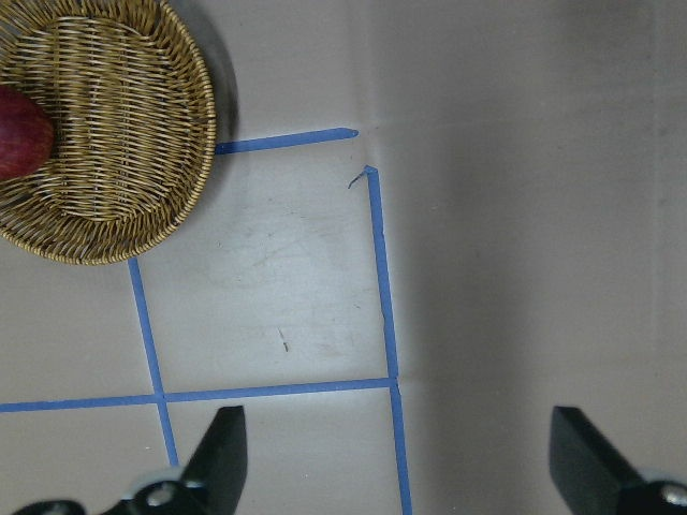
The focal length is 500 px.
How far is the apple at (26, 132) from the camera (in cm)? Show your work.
True size ≈ 6.3 cm
Edge pixels: (26, 97), (26, 174)
Apparent size = 174 - 97 = 77 px
Depth = focal length × true size / apparent size = 500 × 6.3 / 77 = 40.9 cm
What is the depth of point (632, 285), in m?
0.45
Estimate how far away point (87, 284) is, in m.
0.49
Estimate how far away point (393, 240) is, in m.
0.45
